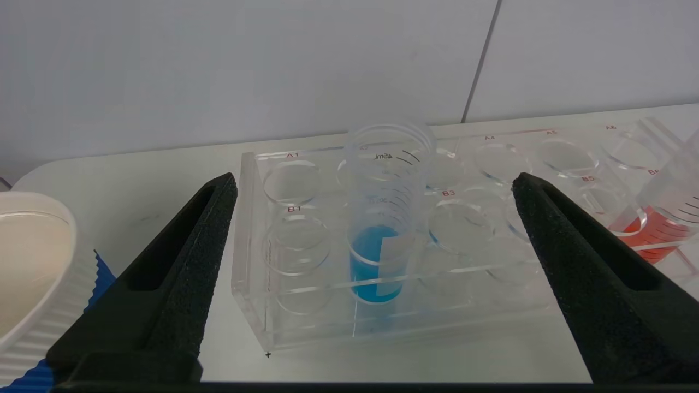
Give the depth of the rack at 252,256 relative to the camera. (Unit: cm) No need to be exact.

Somewhere near 16 cm.

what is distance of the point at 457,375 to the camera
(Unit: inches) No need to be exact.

It's roughly 8 in from the lens.

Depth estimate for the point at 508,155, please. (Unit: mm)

195 mm or so.

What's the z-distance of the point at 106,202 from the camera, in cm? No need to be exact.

It's roughly 27 cm from the lens.

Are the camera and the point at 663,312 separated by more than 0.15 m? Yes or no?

No.

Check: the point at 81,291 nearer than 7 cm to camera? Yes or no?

No.

